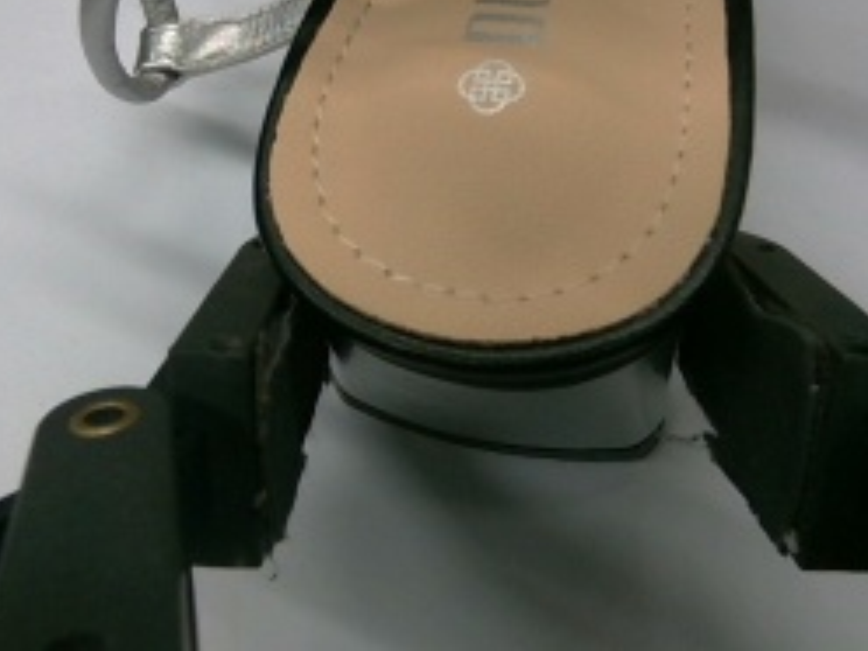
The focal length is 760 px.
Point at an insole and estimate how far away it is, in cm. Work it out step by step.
Pixel: (498, 145)
Endpoints: (295, 77), (726, 77)
Size in pixels = 726 - 295 = 431 px
True size: about 4.9 cm
Distance from the camera = focal length * true size / size in pixels = 760 * 4.9 / 431 = 8.6 cm
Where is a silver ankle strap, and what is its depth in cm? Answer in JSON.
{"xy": [197, 47], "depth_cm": 13.7}
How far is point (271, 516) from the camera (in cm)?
7.2
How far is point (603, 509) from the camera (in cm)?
11.1
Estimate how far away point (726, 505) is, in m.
0.110
